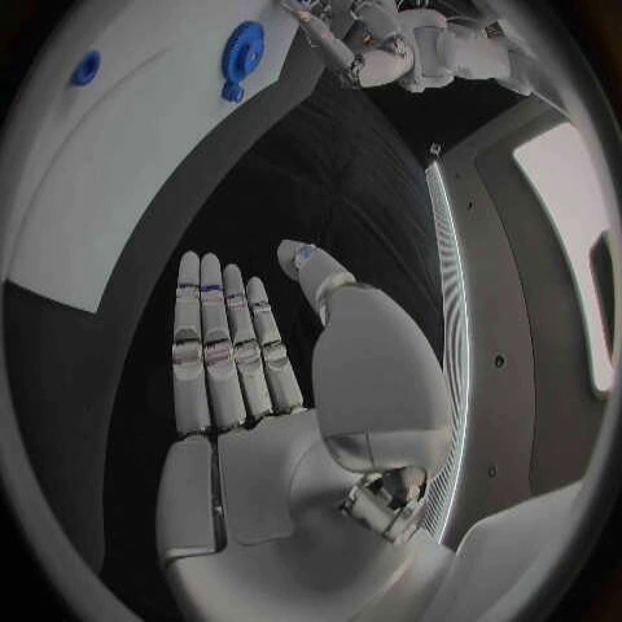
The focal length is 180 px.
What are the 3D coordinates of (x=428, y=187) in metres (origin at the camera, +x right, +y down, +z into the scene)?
(2.038, -1.633, 2.196)

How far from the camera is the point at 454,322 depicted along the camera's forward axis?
134.5cm

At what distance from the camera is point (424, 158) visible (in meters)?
2.28

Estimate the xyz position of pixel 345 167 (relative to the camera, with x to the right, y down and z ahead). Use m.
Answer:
(0.282, -0.806, 1.060)

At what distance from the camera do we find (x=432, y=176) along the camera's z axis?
2.17m

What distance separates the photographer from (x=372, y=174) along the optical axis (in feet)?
4.06

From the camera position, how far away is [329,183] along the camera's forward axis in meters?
0.94

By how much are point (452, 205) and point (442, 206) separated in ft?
0.57

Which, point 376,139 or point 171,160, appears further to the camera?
point 376,139

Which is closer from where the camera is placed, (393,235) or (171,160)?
(171,160)

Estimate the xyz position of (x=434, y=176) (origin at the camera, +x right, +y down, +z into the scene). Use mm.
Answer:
(2166, -1788, 2117)

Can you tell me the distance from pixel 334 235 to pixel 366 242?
245 mm

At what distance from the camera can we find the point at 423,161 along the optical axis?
233.3 centimetres

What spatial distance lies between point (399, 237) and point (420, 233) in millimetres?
528

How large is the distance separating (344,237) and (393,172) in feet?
4.08

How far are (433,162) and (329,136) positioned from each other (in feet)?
8.61

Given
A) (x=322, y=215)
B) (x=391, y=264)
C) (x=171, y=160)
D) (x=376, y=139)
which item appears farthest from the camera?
(x=376, y=139)

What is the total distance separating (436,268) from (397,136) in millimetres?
1869

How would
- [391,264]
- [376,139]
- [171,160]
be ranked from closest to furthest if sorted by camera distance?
[171,160] → [391,264] → [376,139]

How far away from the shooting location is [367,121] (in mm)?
1541

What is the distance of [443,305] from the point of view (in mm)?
1491

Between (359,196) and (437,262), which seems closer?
(359,196)

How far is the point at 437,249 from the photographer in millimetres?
1696
